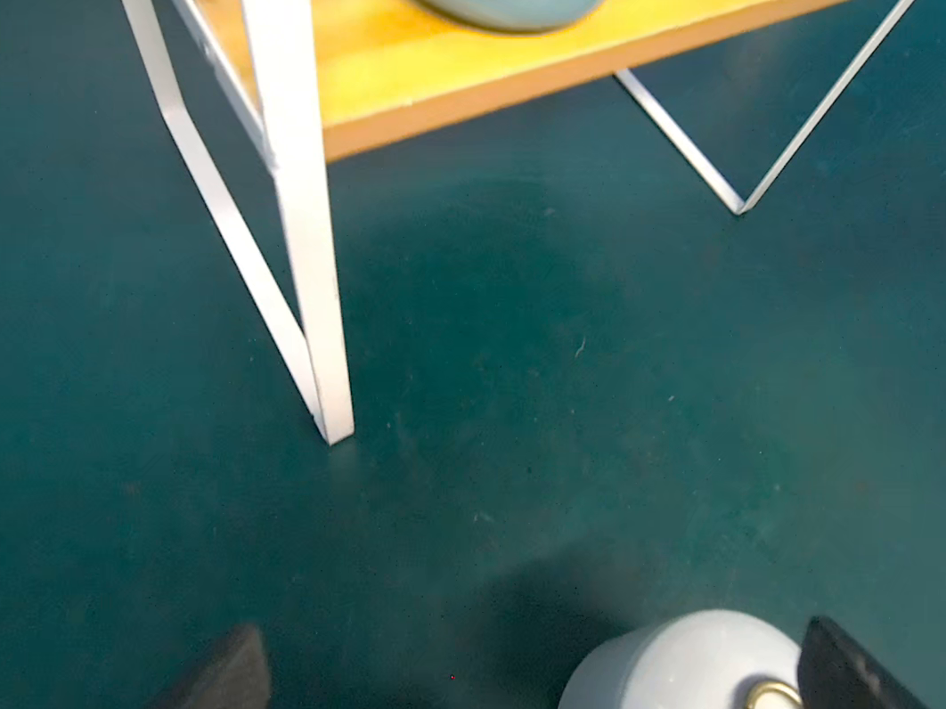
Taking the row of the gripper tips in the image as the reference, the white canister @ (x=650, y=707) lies below it.
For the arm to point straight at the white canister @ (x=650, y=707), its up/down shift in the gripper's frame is 7.9 centimetres down.
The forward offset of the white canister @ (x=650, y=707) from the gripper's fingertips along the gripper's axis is 3.4 centimetres.
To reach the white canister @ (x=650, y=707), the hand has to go right.
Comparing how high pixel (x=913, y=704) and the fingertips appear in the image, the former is lower.
